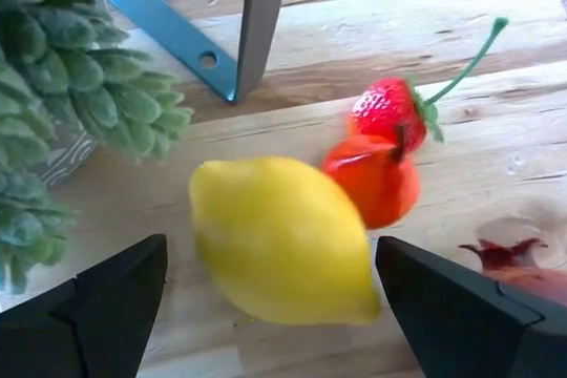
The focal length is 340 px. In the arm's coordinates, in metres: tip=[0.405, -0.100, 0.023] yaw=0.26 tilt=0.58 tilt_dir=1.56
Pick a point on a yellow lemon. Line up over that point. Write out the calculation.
Yellow lemon: pixel (282, 245)
Going straight down, the gripper lands at: (270, 251)
Offset right in the picture ≈ -0.003 m
Offset up in the picture ≈ 0.001 m
Picture right, in the arm's axes = (cos(yaw), sin(yaw)) = (cos(0.26), sin(0.26)) = (0.966, 0.257)
Picture up, in the arm's axes = (-sin(yaw), cos(yaw)) = (-0.257, 0.966)
Move = offset right × picture right + offset up × picture up = -0.003 × (0.966, 0.257) + 0.001 × (-0.257, 0.966) = (-0.003, 0.000) m
Goal = tip + move = (0.405, -0.100) + (-0.003, 0.000) = (0.402, -0.100) m
Distance to move = √((-0.003)² + 0.000²) = 0.003 m
Already lined up (within 0.02 m)? 0.003 < 0.02, so yes
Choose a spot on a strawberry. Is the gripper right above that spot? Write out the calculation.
Strawberry: pixel (390, 105)
Going straight down, the gripper lands at: (270, 251)
Offset right in the picture ≈ 0.043 m
Offset up in the picture ≈ 0.052 m
Picture right, in the arm's axes = (cos(yaw), sin(yaw)) = (cos(0.26), sin(0.26)) = (0.966, 0.257)
Picture up, in the arm's axes = (-sin(yaw), cos(yaw)) = (-0.257, 0.966)
Move = offset right × picture right + offset up × picture up = 0.043 × (0.966, 0.257) + 0.052 × (-0.257, 0.966) = (0.028, 0.061) m
Goal = tip + move = (0.405, -0.100) + (0.028, 0.061) = (0.433, -0.039) m
Distance to move = √(0.028² + 0.061²) = 0.067 m
Lined up (within 0.02 m)? 0.067 ≥ 0.02, so no
